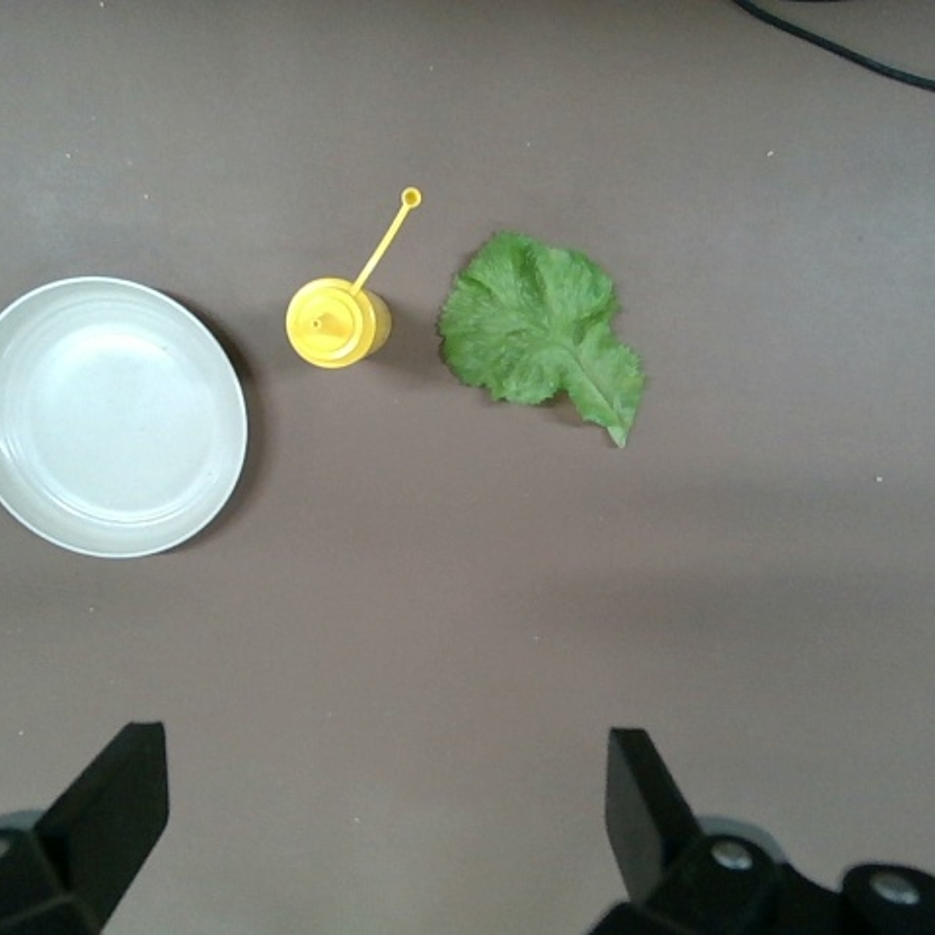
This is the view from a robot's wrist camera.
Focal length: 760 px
(1) i need the depth for the yellow squeeze bottle seen at [336, 320]
A rough figure will do.
Solution: ~39 centimetres
(2) What would you say the width of the lettuce leaf seen at [530, 306] is? A rough figure will do.
Solution: ~14 centimetres
(3) What's the camera's distance to the lettuce leaf seen at [530, 306]? A rough figure will do.
Solution: ~52 centimetres
